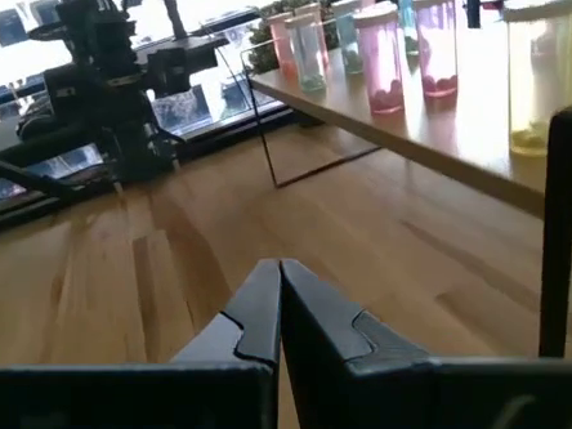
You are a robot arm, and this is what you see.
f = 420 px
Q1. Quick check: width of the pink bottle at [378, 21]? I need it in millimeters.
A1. My estimate is 23 mm.

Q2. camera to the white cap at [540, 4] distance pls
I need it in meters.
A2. The white cap at [540, 4] sits about 0.152 m away.

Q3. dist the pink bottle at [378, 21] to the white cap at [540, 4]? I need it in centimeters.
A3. It's about 10.2 cm.

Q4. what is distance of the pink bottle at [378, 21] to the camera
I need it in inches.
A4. Around 9.6 in.

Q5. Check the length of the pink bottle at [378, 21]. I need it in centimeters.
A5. Estimated 6.5 cm.

